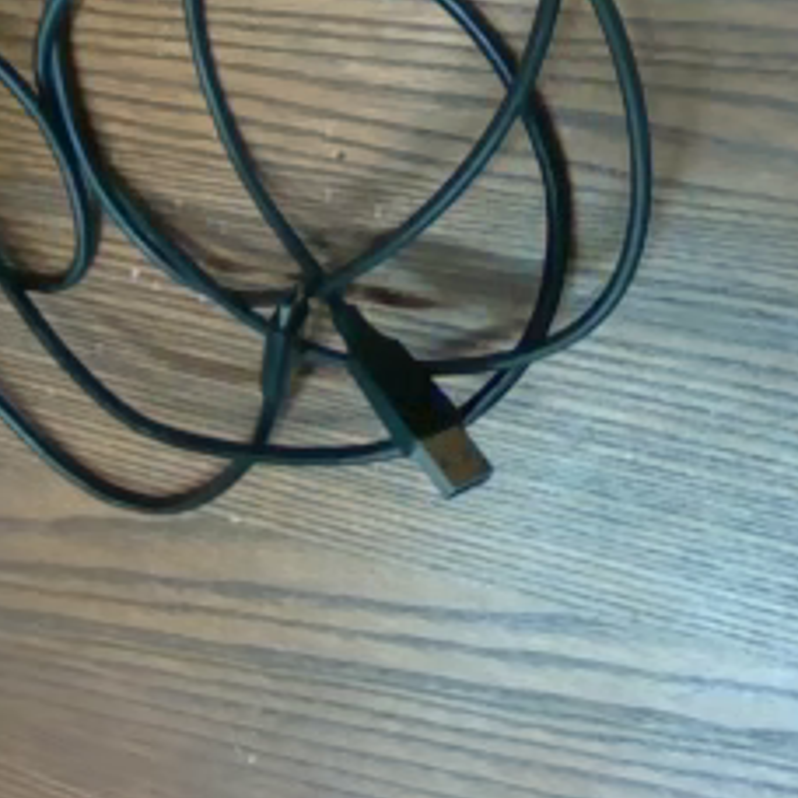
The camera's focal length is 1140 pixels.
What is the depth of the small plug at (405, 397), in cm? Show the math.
Actual size ≈ 5.0 cm
Opposite edges: (343, 303), (465, 487)
Size in the image = √((465 - 343)² + (487 - 303)²) = 221 px
Distance from the camera = focal length × actual size / size in the image = 1140 × 5.0 / 221 = 25.8 cm
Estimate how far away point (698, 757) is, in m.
0.276
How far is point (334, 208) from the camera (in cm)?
26.8
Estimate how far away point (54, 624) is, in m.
0.353
